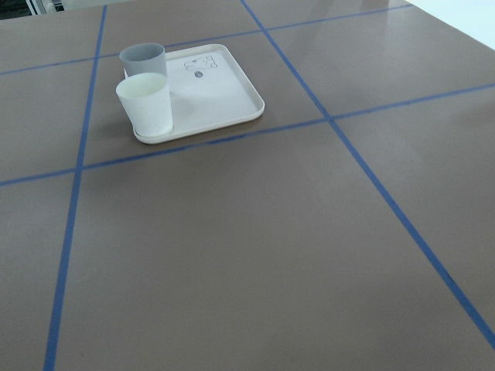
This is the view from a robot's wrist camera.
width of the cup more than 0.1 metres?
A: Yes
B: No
B: No
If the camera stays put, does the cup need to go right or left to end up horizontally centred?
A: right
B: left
A: right
